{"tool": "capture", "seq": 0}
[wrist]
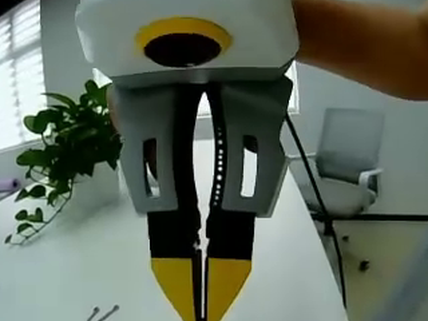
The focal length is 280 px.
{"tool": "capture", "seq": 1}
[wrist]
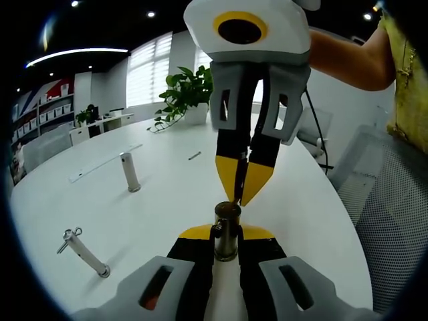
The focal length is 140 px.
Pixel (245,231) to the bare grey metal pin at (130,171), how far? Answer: 199 millimeters
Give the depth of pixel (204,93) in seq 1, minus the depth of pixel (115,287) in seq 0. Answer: 296 millimeters
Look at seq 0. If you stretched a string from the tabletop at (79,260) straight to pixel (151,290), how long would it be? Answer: 189 millimeters
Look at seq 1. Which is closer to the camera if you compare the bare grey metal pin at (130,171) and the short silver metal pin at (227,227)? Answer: The short silver metal pin
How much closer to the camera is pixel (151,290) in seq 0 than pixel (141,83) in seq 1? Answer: 2343 millimeters
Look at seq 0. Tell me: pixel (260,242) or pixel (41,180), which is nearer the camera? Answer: Pixel (260,242)
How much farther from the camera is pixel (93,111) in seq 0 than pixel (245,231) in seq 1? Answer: 639 millimeters
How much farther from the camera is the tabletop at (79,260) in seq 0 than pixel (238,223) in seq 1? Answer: 360 millimeters
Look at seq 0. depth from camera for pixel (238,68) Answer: 105 millimeters
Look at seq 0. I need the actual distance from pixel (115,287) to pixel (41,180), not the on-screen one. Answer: 410 millimeters
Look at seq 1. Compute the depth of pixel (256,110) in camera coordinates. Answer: 2135 millimeters
